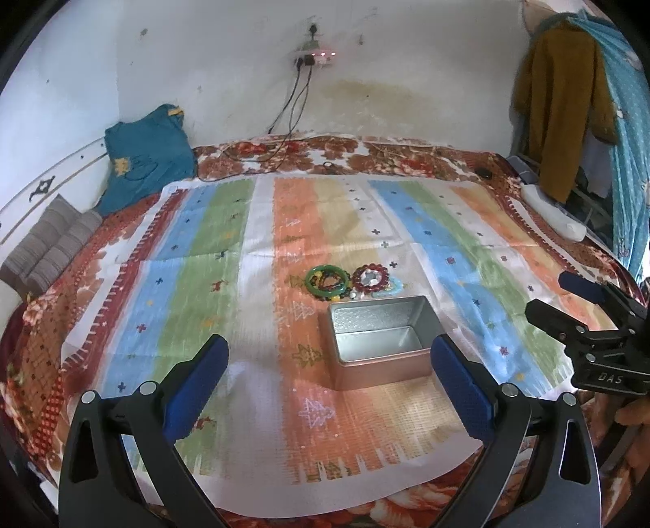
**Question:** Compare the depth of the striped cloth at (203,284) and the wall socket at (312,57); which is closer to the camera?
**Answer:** The striped cloth.

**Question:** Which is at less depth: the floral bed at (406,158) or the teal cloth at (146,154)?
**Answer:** The teal cloth.

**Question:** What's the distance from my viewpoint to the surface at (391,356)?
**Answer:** 0.259m.

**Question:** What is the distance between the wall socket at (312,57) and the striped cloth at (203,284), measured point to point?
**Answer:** 0.947m.

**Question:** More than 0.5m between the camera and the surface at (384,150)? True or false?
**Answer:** True.

